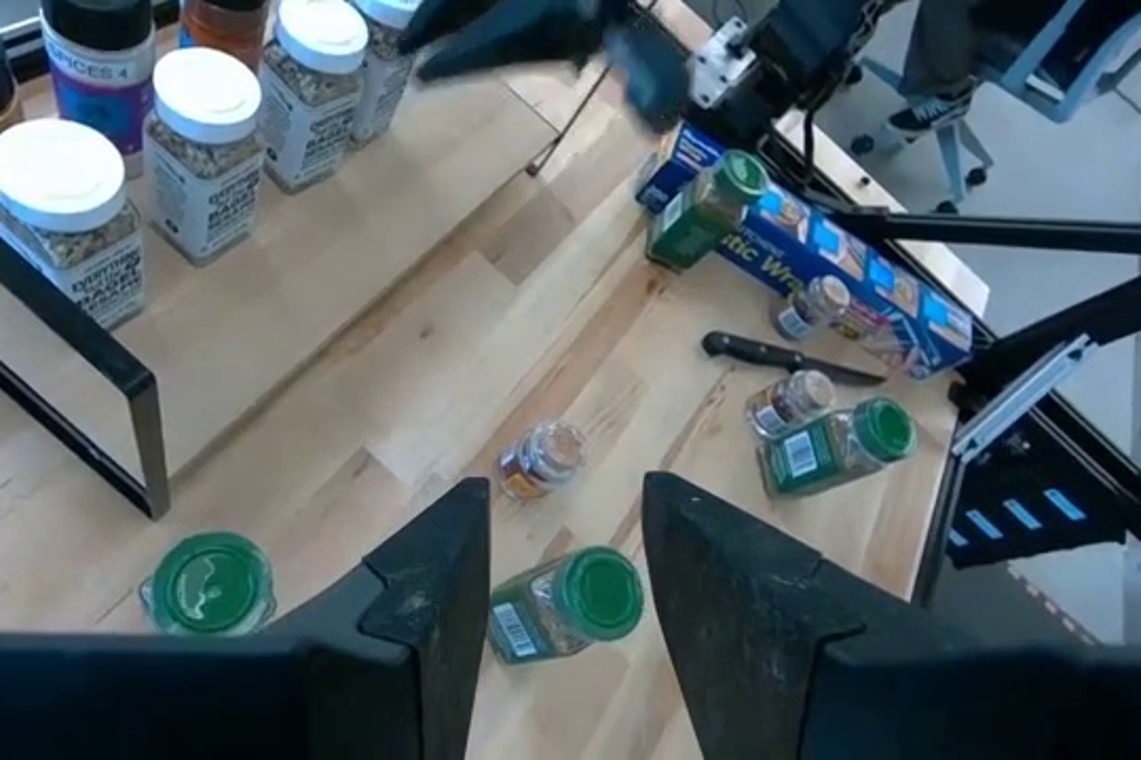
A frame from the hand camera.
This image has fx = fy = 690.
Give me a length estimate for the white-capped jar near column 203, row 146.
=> About 11.0cm.
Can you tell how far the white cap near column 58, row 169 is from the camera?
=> About 25.9cm.
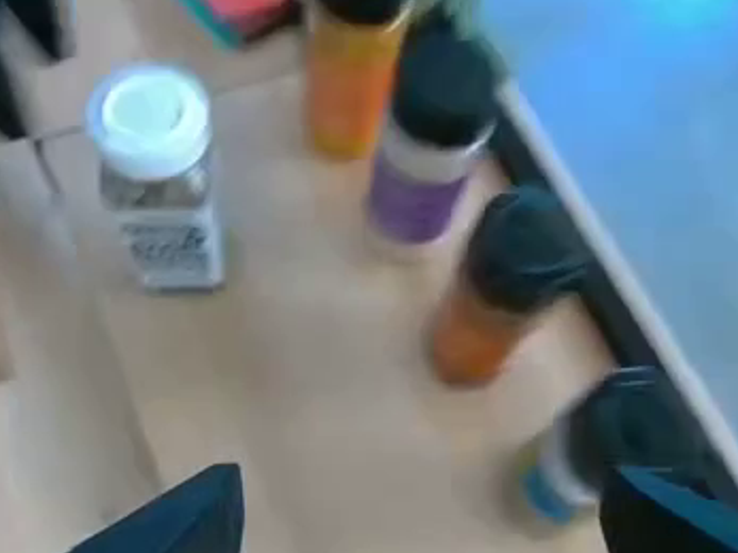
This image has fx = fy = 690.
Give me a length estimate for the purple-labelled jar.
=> About 9.8cm.
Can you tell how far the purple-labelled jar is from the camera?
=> About 27.2cm.
